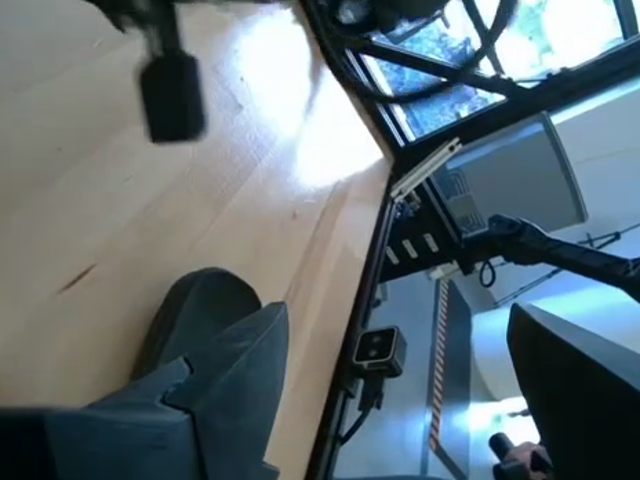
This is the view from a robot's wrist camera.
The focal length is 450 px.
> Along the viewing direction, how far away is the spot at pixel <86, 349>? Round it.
Around 26 cm.
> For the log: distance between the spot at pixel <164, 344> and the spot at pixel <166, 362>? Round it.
Around 1 cm.
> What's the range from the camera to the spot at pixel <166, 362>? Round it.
Around 27 cm.
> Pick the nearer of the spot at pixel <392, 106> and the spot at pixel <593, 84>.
The spot at pixel <593, 84>.
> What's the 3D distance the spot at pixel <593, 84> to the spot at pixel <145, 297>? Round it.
Around 63 cm.
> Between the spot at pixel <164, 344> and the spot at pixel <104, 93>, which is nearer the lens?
The spot at pixel <164, 344>.
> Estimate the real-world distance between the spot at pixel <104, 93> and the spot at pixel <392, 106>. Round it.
Around 54 cm.
